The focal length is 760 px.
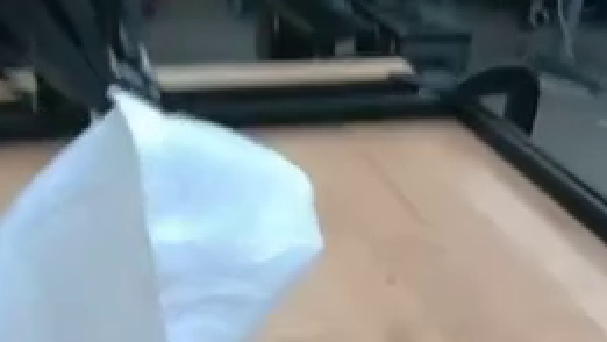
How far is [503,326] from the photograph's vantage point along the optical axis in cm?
44.7

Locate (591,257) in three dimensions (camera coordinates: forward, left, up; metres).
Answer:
(0.529, -0.194, -0.060)

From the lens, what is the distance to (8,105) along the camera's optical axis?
648mm

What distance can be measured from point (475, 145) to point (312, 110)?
147 mm

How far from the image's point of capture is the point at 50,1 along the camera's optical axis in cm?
28.5

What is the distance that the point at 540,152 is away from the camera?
639mm

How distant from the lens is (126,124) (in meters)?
0.28

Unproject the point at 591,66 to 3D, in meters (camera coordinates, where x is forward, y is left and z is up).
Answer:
(3.562, -1.273, 0.454)

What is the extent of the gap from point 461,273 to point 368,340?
103 millimetres

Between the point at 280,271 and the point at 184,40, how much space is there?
9.582 ft

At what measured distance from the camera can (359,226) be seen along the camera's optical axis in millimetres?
541

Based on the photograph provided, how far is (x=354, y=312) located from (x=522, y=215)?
18.9 cm

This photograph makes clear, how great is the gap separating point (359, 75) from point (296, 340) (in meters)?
0.42

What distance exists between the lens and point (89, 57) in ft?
0.95

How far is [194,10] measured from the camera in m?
3.52

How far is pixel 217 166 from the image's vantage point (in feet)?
0.96

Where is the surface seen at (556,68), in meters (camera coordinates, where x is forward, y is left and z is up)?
(3.471, -1.093, 0.434)
